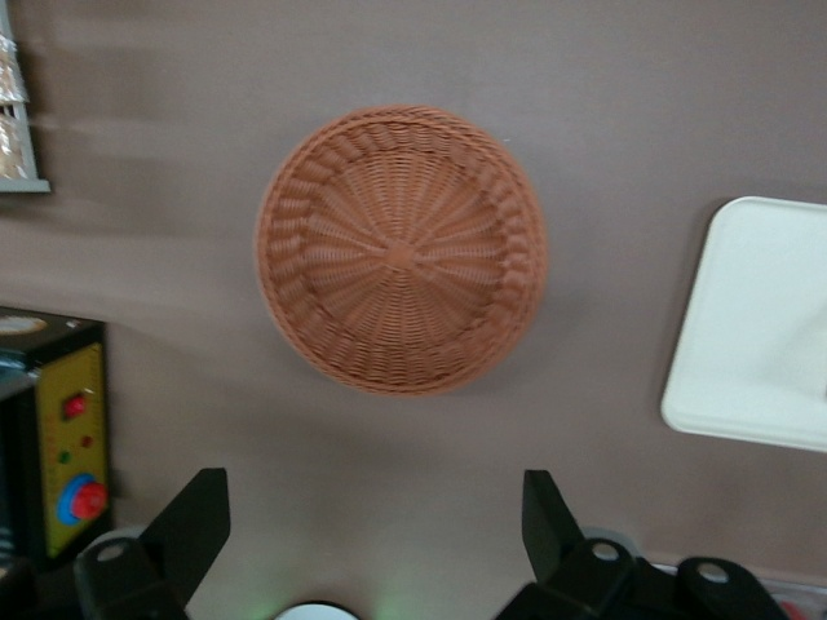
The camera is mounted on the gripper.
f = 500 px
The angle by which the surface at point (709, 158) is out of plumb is 90°.
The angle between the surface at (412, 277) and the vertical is 89°.
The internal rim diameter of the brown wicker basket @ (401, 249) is 27 centimeters.
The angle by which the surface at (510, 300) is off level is 55°.
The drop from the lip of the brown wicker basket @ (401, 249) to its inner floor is 5 centimeters.
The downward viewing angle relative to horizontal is 75°.
